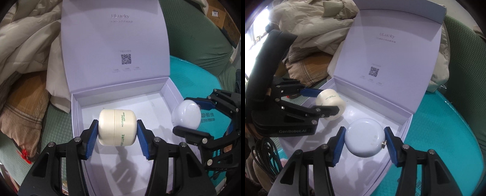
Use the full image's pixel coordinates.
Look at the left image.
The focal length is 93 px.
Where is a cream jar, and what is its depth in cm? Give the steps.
Location: (116, 127)
Opposite edges: (97, 127), (137, 128)
Apparent size = sqrt((137 - 97)**2 + (128 - 127)**2) = 40 px
Real size ~ 4.5 cm
Depth = focal length * real size / apparent size = 93 * 4.5 / 40 = 10.5 cm
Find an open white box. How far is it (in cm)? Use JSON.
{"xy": [151, 102], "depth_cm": 21.3}
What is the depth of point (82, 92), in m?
0.159
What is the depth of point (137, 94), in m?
0.216
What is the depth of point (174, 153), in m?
0.056
